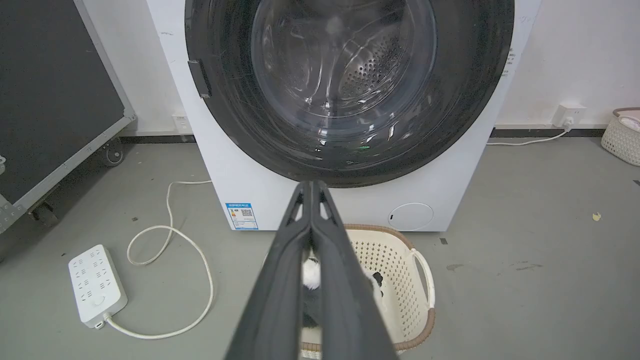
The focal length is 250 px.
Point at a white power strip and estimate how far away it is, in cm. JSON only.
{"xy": [101, 298], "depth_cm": 56.9}
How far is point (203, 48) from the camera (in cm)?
38.2
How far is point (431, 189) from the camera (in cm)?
57.2
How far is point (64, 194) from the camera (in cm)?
94.0
